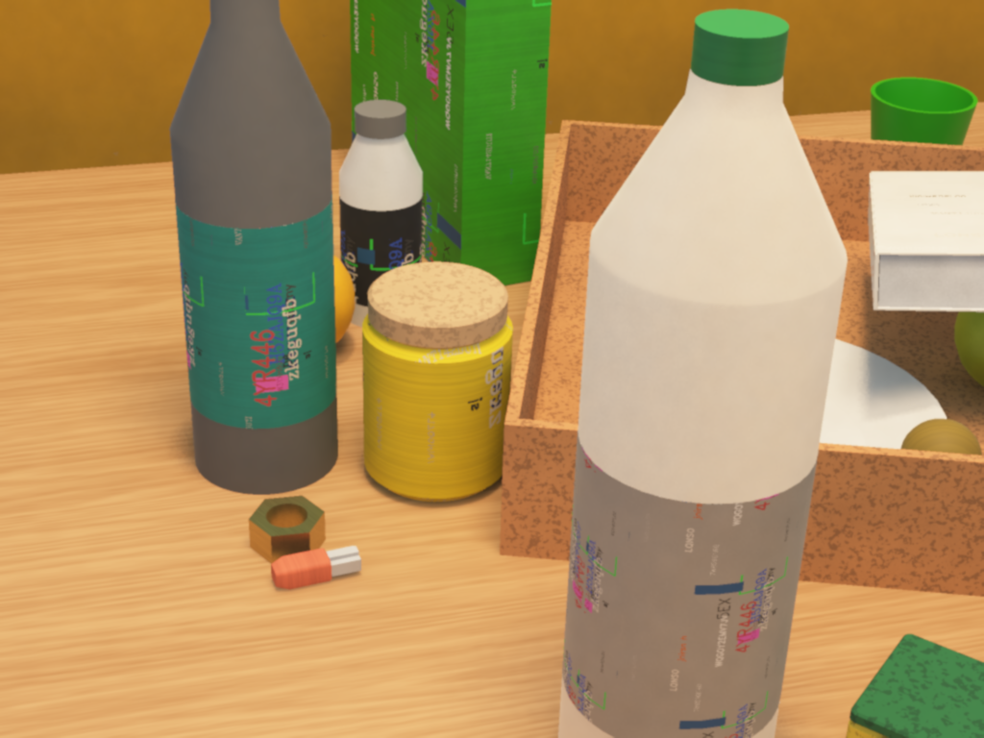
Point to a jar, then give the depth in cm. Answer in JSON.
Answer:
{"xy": [435, 380], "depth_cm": 77.7}

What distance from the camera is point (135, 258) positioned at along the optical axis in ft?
3.467

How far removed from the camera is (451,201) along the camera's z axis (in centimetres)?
100.7

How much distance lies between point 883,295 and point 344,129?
0.592 meters

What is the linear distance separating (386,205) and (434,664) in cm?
32.5

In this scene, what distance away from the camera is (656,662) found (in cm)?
58.8

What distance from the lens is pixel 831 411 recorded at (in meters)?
0.896

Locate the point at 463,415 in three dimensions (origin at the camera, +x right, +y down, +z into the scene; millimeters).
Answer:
(-14, 23, 791)

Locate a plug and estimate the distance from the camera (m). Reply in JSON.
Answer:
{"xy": [314, 567], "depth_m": 0.751}

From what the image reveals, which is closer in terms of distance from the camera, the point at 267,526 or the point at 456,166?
the point at 267,526

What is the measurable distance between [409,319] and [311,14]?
0.558m

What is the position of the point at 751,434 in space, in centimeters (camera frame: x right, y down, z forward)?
(8.8, 2.2, 53.9)

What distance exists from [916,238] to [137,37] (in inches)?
25.59

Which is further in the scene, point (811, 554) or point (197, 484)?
point (197, 484)

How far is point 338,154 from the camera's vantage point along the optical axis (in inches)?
48.16

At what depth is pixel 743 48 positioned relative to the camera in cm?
50.1

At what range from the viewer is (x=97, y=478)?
2.724 ft

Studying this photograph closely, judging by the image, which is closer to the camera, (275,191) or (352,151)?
(275,191)

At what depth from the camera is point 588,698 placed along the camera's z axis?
617 millimetres
